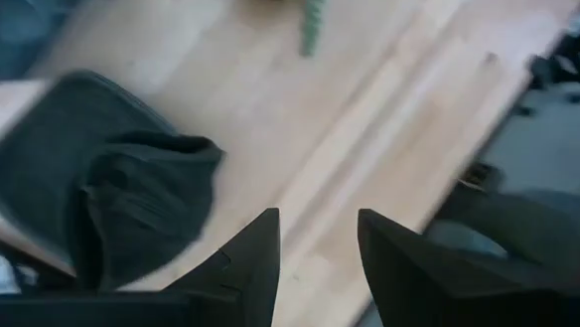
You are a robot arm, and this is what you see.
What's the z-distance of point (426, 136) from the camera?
48.7 centimetres
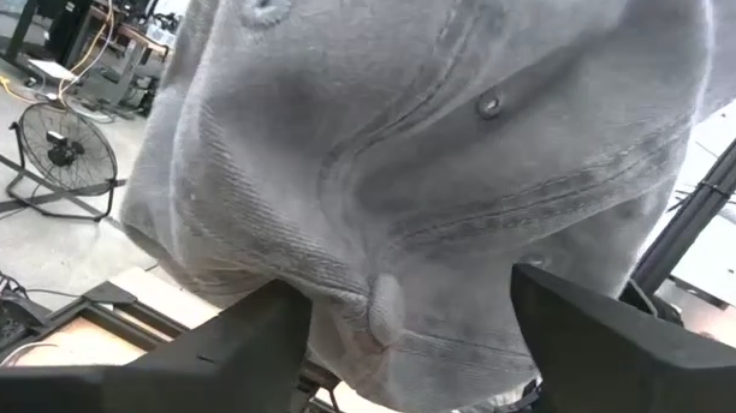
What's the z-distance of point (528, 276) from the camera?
9.5 centimetres
